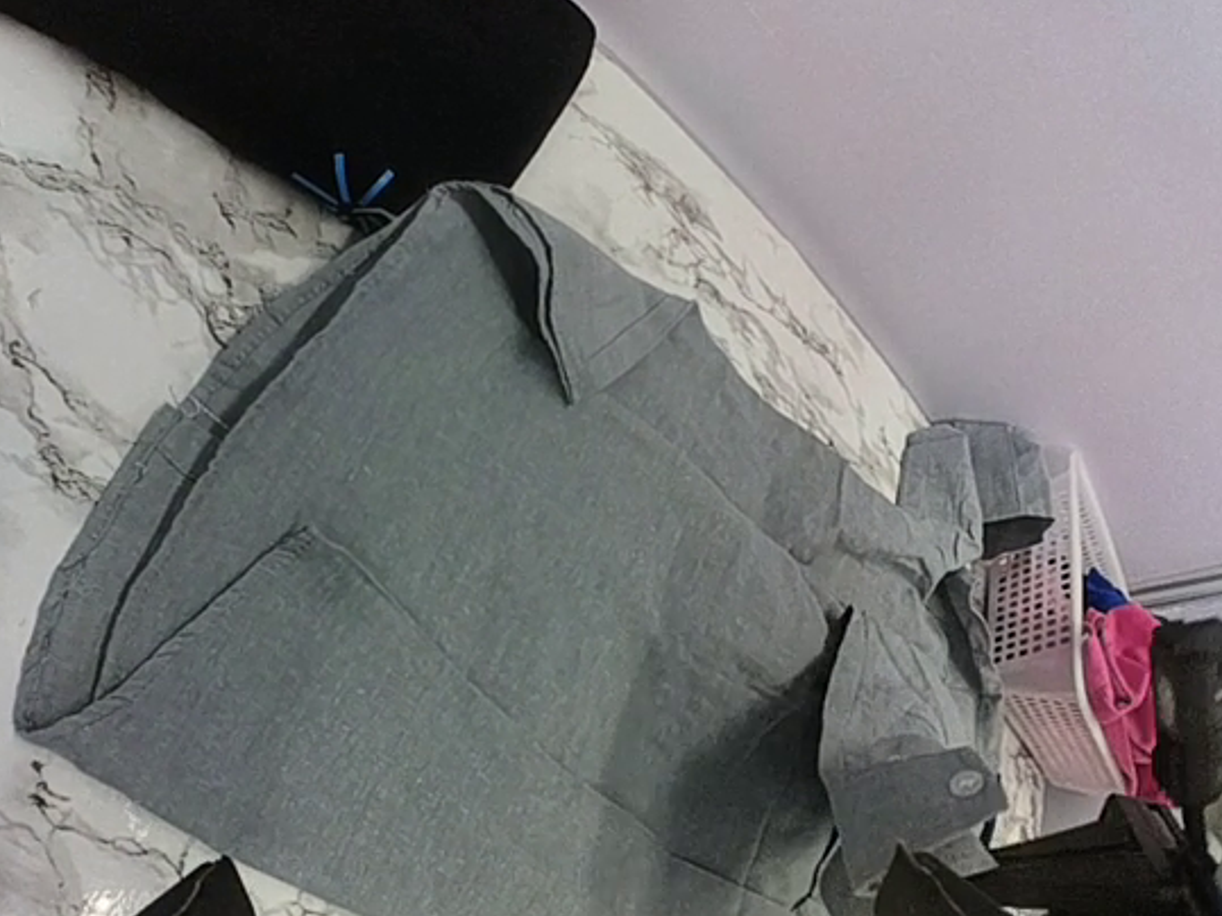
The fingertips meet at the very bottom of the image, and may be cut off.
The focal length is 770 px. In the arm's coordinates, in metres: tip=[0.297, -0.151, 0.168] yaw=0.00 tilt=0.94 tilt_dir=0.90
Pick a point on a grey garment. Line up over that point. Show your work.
Grey garment: at (450, 615)
Going straight down, the gripper lands at: (235, 793)
Error right in the image ≈ 0.080 m
Error up in the image ≈ 0.063 m
Image right, in the arm's axes = (cos(yaw), sin(yaw)) = (cos(0.00), sin(0.00)) = (1.000, 0.000)
Image up, in the arm's axes = (-sin(yaw), cos(yaw)) = (0.000, 1.000)
Move = error right × image right + error up × image up = 0.080 × (1.000, 0.000) + 0.063 × (0.000, 1.000) = (0.080, 0.063) m
Goal = tip + move = (0.297, -0.151) + (0.080, 0.063) = (0.377, -0.088) m
Length of the move = √(0.080² + 0.063²) = 0.102 m
Lined up already (within 0.02 m)? 0.102 ≥ 0.02, so no
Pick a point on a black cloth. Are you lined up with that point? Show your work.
Black cloth: at (425, 69)
Going straight down, the gripper lands at: (235, 793)
Error right in the image ≈ 0.041 m
Error up in the image ≈ 0.293 m
Image right, in the arm's axes = (cos(yaw), sin(yaw)) = (cos(0.00), sin(0.00)) = (1.000, 0.000)
Image up, in the arm's axes = (-sin(yaw), cos(yaw)) = (0.000, 1.000)
Move = error right × image right + error up × image up = 0.041 × (1.000, 0.000) + 0.293 × (0.000, 1.000) = (0.041, 0.293) m
Goal = tip + move = (0.297, -0.151) + (0.041, 0.293) = (0.338, 0.142) m
Length of the move = √(0.041² + 0.293²) = 0.296 m
Lined up (within 0.02 m)? 0.296 ≥ 0.02, so no
